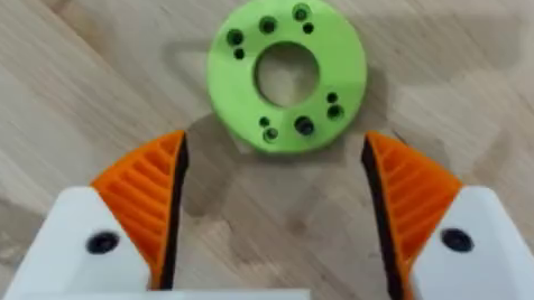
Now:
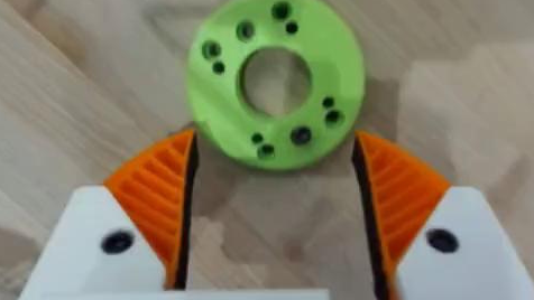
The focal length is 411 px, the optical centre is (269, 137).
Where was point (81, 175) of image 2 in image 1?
[97, 154]
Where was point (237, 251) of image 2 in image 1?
[242, 227]
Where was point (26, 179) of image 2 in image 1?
[47, 160]
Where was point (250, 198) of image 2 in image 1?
[255, 176]
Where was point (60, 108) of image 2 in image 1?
[81, 92]
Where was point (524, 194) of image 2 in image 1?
[507, 168]
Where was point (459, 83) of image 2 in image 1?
[443, 66]
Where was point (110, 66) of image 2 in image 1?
[129, 53]
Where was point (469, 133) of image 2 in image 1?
[454, 112]
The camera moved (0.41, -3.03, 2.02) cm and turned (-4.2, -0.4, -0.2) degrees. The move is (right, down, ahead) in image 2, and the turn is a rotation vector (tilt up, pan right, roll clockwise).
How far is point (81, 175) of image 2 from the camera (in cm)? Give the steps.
Match in image 1: (97, 154)
Lens distortion: small
Corrected for the turn = (97, 154) rotated by (4.2, 0.4, 0.2) degrees = (100, 123)
Shift in y = 123 - 175 = -52 px
Pixels from centre = 123 - 137 = -14 px
Depth = (focal length · move down - pixels from centre · move ahead) / shift = (411 · (-3.03) - (-14) · 2.02) / (-52) = (-1245.33 - (-28.28)) / (-52) = -1217.05 / (-52) = 23.4 cm
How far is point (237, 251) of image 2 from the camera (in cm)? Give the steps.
Match in image 1: (242, 227)
Lens distortion: small
Corrected for the turn = (242, 227) rotated by (4.2, 0.4, 0.2) degrees = (245, 196)
Shift in y = 196 - 251 = -55 px
Pixels from centre = 196 - 137 = 59 px
Depth = (focal length · move down - pixels from centre · move ahead) / shift = (411 · (-3.03) - 59 · 2.02) / (-55) = (-1245.33 - 119.18) / (-55) = -1364.51 / (-55) = 24.8 cm
